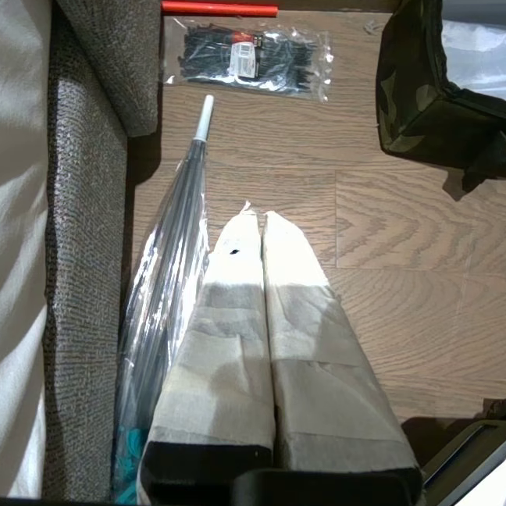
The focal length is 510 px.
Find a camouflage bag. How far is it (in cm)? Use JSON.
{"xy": [413, 99], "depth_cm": 57.8}
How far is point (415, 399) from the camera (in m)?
0.627
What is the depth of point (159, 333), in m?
0.597
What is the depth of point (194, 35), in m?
0.709
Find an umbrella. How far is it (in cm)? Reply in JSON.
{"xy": [170, 248], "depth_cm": 64.2}
